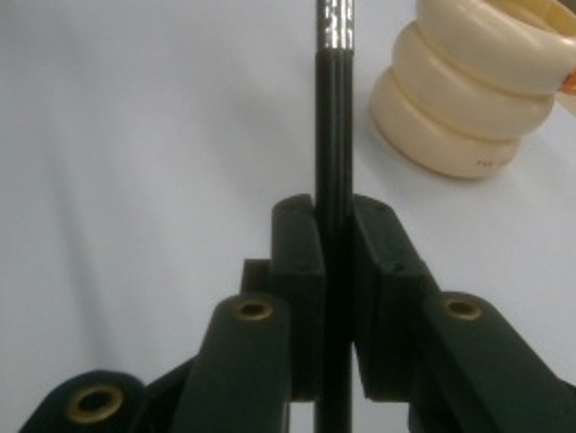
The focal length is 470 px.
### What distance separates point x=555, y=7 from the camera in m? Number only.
0.281

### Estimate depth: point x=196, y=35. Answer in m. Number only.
0.319

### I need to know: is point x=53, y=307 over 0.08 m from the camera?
yes

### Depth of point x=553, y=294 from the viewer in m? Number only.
0.259

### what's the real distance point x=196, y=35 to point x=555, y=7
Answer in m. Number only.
0.227

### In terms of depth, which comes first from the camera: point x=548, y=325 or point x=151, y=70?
point x=548, y=325

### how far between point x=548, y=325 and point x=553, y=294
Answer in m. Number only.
0.023

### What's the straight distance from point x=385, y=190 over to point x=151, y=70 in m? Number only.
0.157

